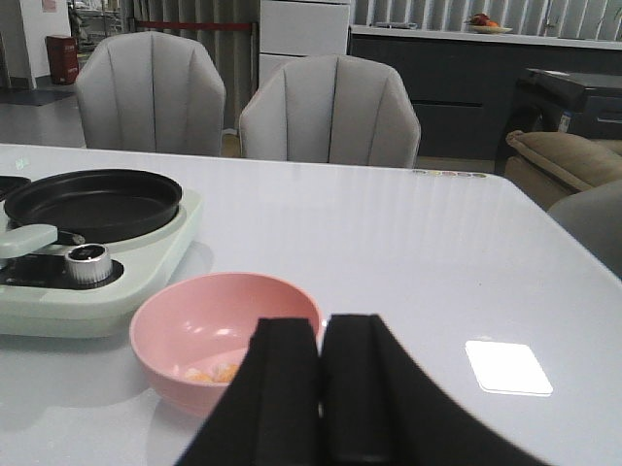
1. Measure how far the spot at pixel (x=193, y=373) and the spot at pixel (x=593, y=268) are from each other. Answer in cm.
Around 48.9cm, point to point.
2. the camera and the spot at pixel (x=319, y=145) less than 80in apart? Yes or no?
yes
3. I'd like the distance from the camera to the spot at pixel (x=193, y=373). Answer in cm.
The spot at pixel (x=193, y=373) sits about 33.9cm away.
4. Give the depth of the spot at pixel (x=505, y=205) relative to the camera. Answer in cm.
Depth: 75.6cm.
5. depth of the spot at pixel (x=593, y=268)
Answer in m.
Roughly 0.580m from the viewpoint.
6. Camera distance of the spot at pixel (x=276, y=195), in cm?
73.8cm or so.
